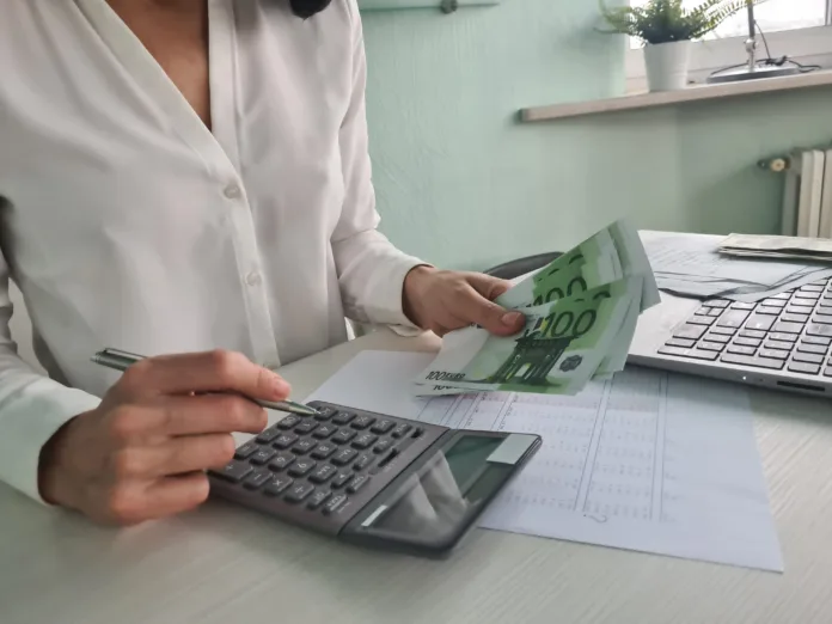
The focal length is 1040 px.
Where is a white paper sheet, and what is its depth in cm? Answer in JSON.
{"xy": [606, 459], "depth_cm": 62.5}
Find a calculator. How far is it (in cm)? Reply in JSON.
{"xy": [373, 476], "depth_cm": 60.4}
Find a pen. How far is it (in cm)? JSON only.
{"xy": [130, 358], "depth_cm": 61.8}
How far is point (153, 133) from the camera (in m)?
0.783
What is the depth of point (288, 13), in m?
0.936
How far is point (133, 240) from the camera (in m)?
0.789
